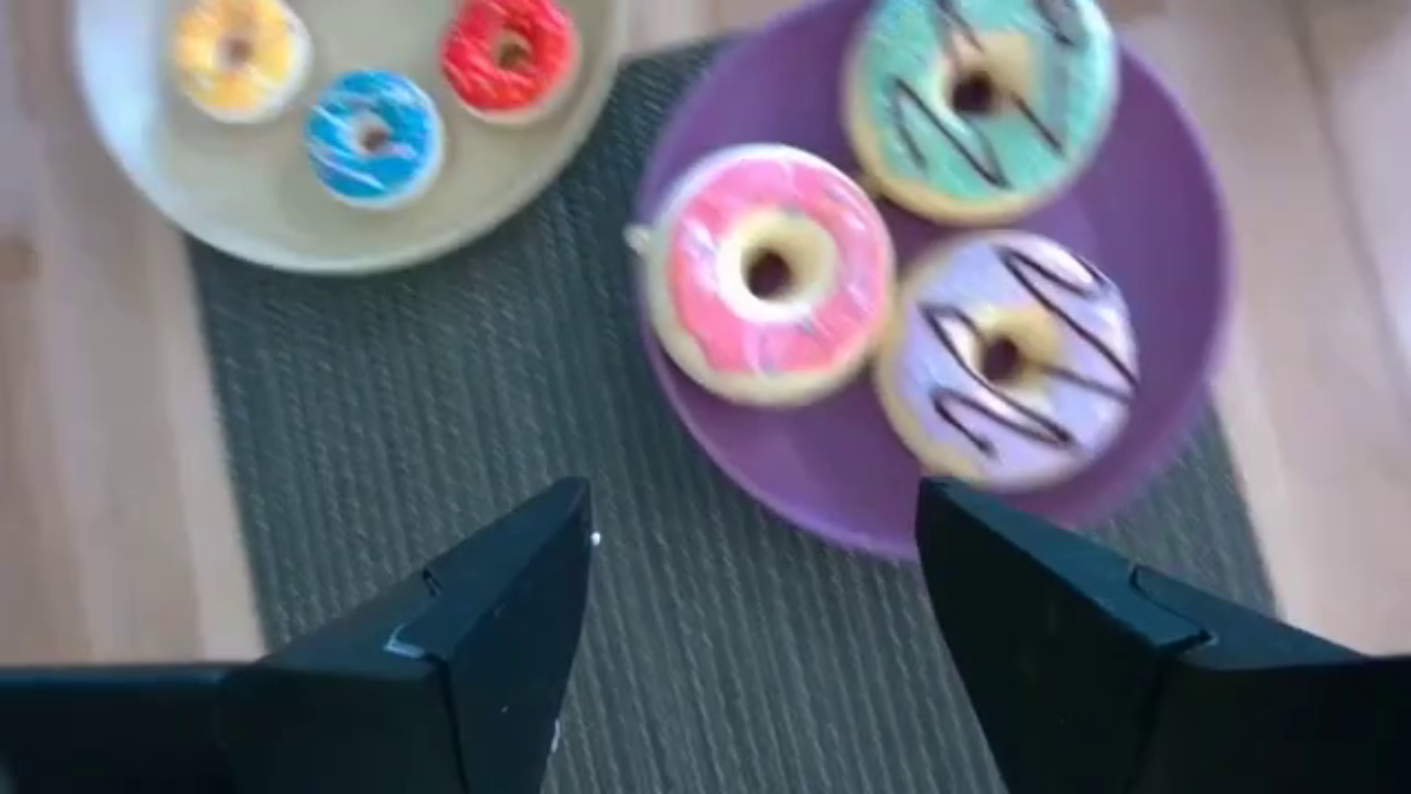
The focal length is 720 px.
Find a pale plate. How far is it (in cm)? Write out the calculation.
Location: (221, 188)
Opposite edges: (100, 137), (585, 137)
Apparent span = 585 − 100 = 485 px
Physical span ≈ 17.0 cm
Distance from the camera = focal length × physical span / apparent span = 720 × 17.0 / 485 = 25.2 cm
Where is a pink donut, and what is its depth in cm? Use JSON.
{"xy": [768, 270], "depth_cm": 24.1}
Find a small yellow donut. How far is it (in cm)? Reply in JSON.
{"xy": [234, 54], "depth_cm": 25.6}
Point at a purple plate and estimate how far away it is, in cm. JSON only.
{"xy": [1182, 179], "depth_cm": 24.4}
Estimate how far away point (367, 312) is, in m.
0.268
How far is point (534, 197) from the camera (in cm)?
26.8
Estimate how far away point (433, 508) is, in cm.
26.1
